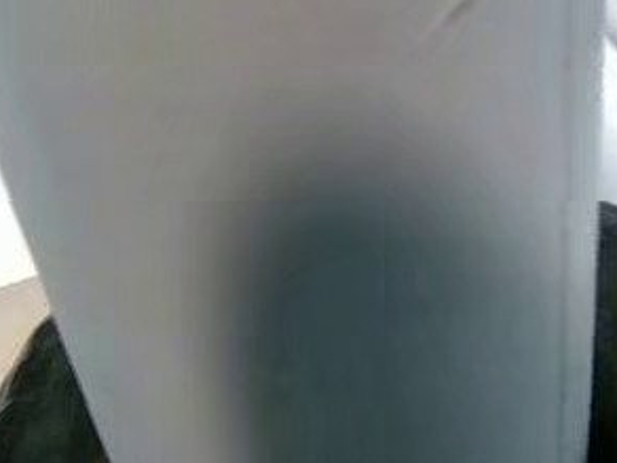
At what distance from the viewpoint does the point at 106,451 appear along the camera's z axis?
6.2 centimetres

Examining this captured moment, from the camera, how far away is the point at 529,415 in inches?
2.33

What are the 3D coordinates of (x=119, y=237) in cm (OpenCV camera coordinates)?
(-1.2, 0.0, 5.3)

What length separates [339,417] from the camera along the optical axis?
0.181 feet

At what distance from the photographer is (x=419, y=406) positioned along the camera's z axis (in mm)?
55

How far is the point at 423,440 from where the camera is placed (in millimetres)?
56

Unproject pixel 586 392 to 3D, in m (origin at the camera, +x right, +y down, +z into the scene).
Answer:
(0.020, 0.012, 0.065)

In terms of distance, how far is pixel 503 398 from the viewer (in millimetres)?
57

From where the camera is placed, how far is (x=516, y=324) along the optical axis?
5.6cm

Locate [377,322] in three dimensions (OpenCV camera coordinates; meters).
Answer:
(0.004, 0.005, 0.054)

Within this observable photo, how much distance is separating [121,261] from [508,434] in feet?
0.09

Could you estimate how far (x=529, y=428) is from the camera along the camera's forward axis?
2.35 inches

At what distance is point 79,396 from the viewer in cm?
6.5
